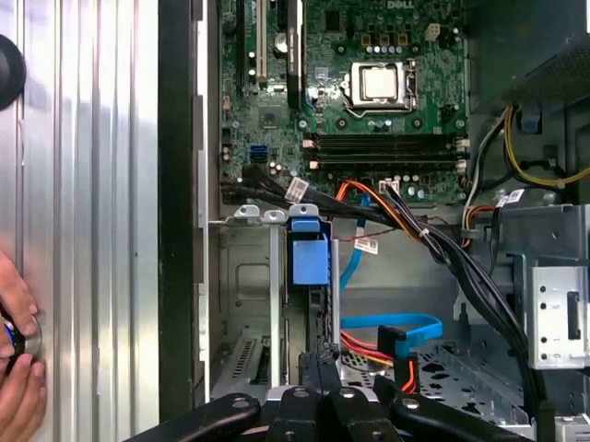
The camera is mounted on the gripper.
Which is further off, the surface at <287, 322> or the surface at <240, 37>? Reply in plain English. -> Between the surface at <287, 322> and the surface at <240, 37>, the one lying at greater depth is the surface at <240, 37>.
How far into the scene is the surface at <337, 317>, counting from the camera? Reply in plain English. -> The image puts the surface at <337, 317> at a depth of 228 mm.
Identify the one closer to the camera: the surface at <67, 213> or the surface at <163, 365>. Reply in plain English. -> Of the surface at <163, 365> and the surface at <67, 213>, the one nearer the lens is the surface at <163, 365>.
Give me the range from the camera to the surface at <51, 317>. Reply in plain English. -> From where the picture was taken, the surface at <51, 317> is about 375 mm away.
So how far away from us is the surface at <413, 272> in this picture? Reply in plain English. -> The estimated depth of the surface at <413, 272> from the camera is 378 mm.
